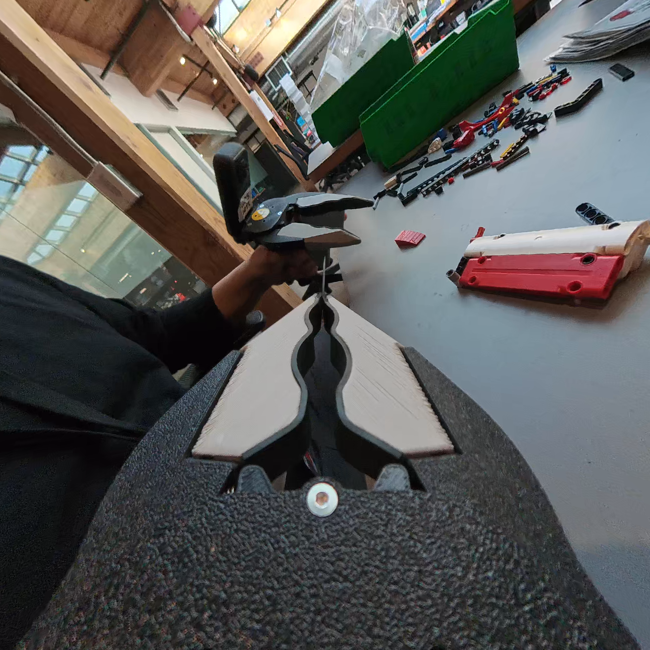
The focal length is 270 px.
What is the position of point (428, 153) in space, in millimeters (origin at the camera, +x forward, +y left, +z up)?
(491, -187, 308)

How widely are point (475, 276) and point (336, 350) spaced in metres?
0.158

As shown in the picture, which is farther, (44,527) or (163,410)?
(163,410)

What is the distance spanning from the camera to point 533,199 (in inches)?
9.41

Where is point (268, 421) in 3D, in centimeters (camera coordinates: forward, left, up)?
(7.1, 1.5, -2.5)

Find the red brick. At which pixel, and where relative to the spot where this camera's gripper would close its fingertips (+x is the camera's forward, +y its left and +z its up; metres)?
(409,238), offset (0.165, -0.099, 0.087)

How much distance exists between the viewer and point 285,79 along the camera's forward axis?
369.4cm

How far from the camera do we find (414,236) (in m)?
0.317

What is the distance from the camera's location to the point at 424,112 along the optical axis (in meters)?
0.527

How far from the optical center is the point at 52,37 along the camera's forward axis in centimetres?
310.1

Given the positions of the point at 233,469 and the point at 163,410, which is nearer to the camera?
the point at 233,469

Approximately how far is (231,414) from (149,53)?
6.302m

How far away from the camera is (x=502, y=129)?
0.369 m

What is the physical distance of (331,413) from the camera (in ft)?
0.764

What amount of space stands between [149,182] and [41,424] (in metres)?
0.877

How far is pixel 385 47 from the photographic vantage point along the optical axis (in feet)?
2.136

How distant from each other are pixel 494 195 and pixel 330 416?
0.274m

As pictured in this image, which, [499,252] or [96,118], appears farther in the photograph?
[96,118]
